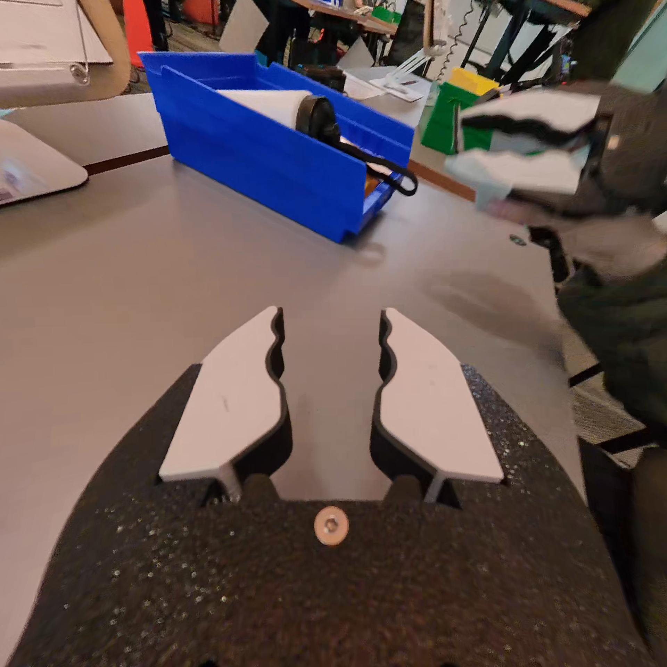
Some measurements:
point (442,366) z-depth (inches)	3.6
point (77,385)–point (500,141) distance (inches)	14.8
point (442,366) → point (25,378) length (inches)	9.8
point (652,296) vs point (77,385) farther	point (652,296)
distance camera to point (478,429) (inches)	2.8
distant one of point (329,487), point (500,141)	point (500,141)
